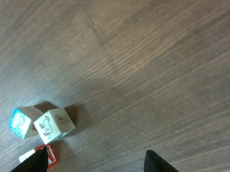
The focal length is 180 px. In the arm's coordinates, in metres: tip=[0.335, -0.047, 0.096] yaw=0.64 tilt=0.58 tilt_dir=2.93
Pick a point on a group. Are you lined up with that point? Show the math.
Group: pixel (54, 126)
Spot straight below the gripper: (136, 124)
Offset right in the image: about -0.083 m
Offset up in the image: about -0.003 m
Image right, in the arm's axes = (cos(yaw), sin(yaw)) = (cos(0.64), sin(0.64)) = (0.802, 0.597)
Image up, in the arm's axes = (-sin(yaw), cos(yaw)) = (-0.597, 0.802)
Move = offset right * image right + offset up * image up = -0.083 * (0.802, 0.597) + (-0.003) * (-0.597, 0.802) = (-0.065, -0.052) m
Goal = tip + move = (0.335, -0.047) + (-0.065, -0.052) = (0.270, -0.099) m
Length of the move = sqrt((-0.065)^2 + (-0.052)^2) = 0.083 m
Lined up (within 0.02 m)? 0.083 >= 0.02, so no
